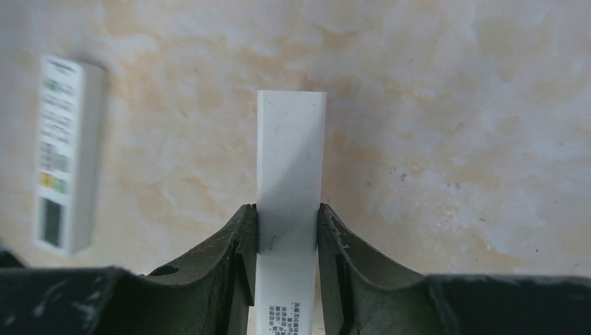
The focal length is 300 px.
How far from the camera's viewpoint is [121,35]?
0.670 feet

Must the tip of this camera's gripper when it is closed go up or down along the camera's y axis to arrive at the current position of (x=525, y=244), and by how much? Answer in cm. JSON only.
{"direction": "down", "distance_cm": 1.9}

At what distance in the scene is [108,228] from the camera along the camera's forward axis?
239mm

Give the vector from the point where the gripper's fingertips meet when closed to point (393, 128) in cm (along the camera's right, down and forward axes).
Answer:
(5.7, -4.3, 1.6)

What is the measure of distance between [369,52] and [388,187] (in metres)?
0.075

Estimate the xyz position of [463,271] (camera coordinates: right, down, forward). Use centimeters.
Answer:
(9.4, 5.7, 16.7)

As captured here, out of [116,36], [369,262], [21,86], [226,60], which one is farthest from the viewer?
[21,86]

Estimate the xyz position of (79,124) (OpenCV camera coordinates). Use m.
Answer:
(-0.149, -0.031, 0.206)

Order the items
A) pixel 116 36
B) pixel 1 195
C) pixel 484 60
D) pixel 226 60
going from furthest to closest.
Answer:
pixel 1 195, pixel 116 36, pixel 226 60, pixel 484 60

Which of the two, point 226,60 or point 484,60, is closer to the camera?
point 484,60

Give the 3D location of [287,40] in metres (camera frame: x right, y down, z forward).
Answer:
(-0.005, -0.074, 0.173)

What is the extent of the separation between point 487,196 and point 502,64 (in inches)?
2.61

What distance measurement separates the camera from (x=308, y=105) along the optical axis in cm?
12.6

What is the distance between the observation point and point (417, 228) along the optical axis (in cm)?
17.0

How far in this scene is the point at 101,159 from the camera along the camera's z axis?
0.228 m

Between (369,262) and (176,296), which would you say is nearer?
(176,296)

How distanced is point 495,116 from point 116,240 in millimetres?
272

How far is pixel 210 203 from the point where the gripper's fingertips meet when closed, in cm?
8.0

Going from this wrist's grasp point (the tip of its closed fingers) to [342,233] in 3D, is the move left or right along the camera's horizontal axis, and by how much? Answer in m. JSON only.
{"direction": "right", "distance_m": 0.020}

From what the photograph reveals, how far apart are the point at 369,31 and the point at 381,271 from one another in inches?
5.22

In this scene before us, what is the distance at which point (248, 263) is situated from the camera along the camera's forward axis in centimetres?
8.8

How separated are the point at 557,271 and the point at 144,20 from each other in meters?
0.283

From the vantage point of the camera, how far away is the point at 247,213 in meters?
0.126

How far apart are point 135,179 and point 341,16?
0.588ft

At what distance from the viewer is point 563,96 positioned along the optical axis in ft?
0.461

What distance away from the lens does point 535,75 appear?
0.142 metres
